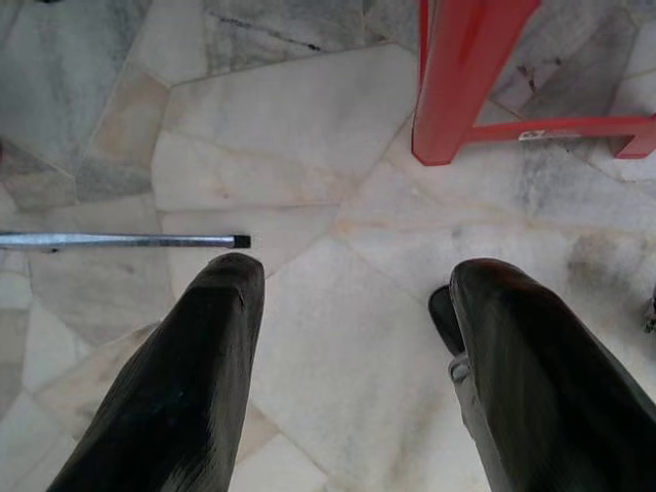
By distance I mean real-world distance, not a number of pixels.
Next, the distance between the spot at pixel column 103, row 358 and the spot at pixel column 282, row 157. Answer in a sentence.
A straight line from the spot at pixel column 103, row 358 to the spot at pixel column 282, row 157 would be 20.0 inches long.
How much distance separates the camera from the spot at pixel column 282, row 157? Answer in a sentence.
The z-distance from the camera to the spot at pixel column 282, row 157 is 28.1 inches.
So how far away from us is the spot at pixel column 103, row 358 in this picture? Answer in a sentence.
Looking through the camera, the spot at pixel column 103, row 358 is about 30.9 inches away.
I'm checking: the spot at pixel column 357, row 242 further than 60 inches from the camera? Answer yes or no.
No
distance the spot at pixel column 567, row 27 and the spot at pixel column 357, row 242
Answer in a sentence.
The distance from the spot at pixel column 567, row 27 to the spot at pixel column 357, row 242 is 17.8 inches.
So is the spot at pixel column 567, row 27 further from the camera than 10 inches, would you say? Answer yes or no.
Yes
The spot at pixel column 304, row 124 is how far from the camera? Answer in a sentence.
The z-distance from the camera to the spot at pixel column 304, row 124 is 27.8 inches.
